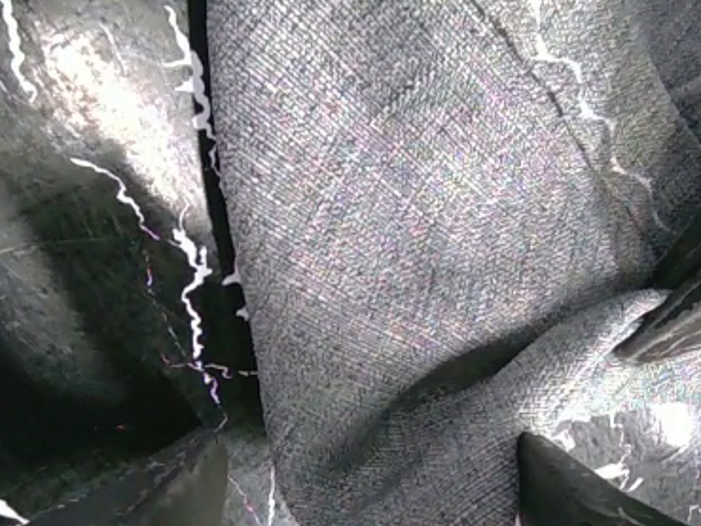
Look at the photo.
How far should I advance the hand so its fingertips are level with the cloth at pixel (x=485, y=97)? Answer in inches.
2.2 inches

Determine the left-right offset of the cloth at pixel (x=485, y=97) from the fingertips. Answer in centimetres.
Right 2.3 centimetres

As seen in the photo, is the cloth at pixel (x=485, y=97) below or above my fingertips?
Above

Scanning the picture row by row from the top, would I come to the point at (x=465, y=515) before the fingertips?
No

